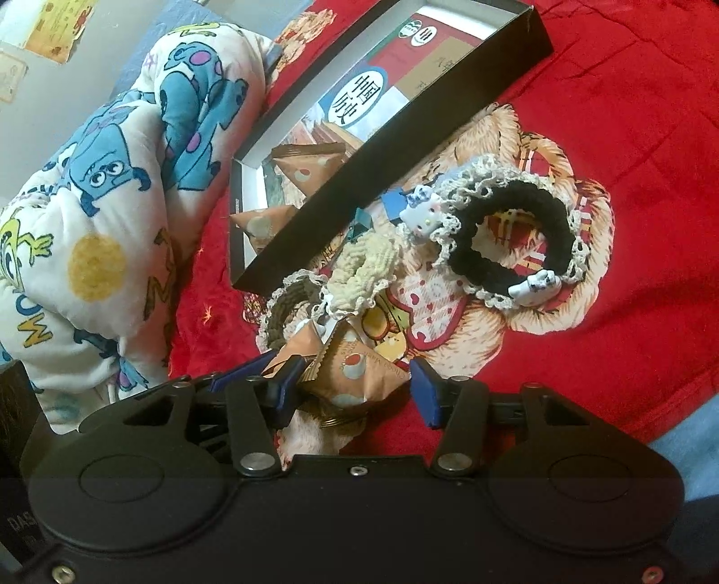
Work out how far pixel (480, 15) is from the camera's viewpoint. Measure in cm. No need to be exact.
21 centimetres from the camera.

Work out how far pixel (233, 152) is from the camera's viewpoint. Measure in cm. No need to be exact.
47 centimetres from the camera.

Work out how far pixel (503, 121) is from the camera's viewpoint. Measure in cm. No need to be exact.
18 centimetres from the camera.

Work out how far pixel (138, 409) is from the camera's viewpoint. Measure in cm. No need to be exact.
7 centimetres from the camera.

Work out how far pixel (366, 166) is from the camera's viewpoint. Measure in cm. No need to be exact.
22 centimetres from the camera.

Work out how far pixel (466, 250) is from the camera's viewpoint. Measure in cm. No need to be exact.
14 centimetres from the camera.

